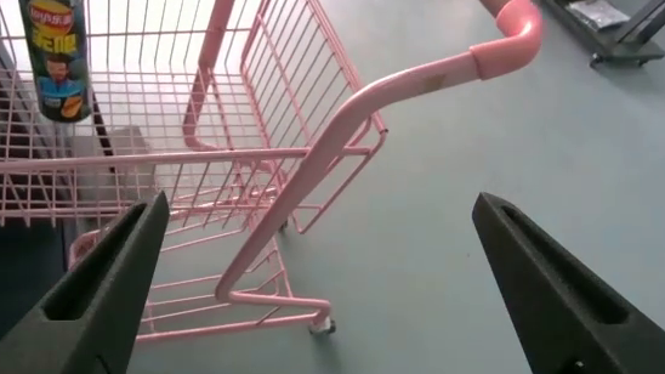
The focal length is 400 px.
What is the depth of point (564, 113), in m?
1.884
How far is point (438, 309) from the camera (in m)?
1.229
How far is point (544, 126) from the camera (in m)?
1.805
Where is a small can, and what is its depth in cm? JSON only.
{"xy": [58, 58], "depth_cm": 46.9}
